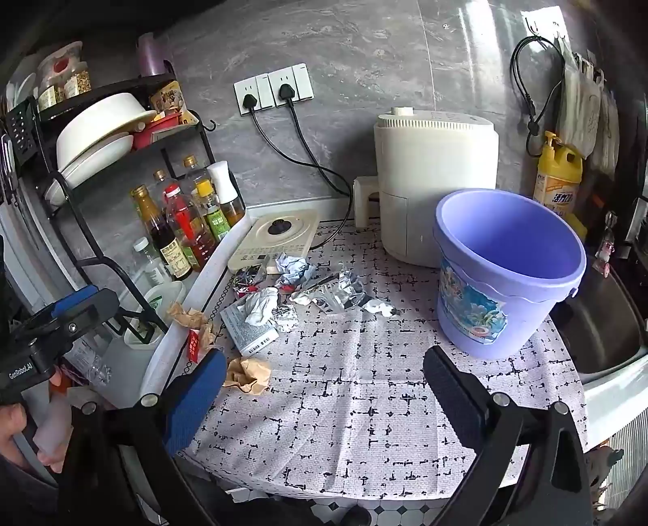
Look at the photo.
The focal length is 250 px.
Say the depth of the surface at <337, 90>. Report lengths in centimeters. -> 41.4
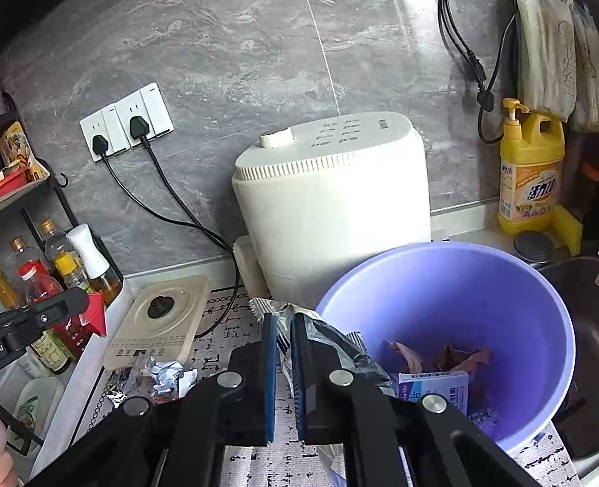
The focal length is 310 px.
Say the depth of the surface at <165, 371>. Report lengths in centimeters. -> 34.0
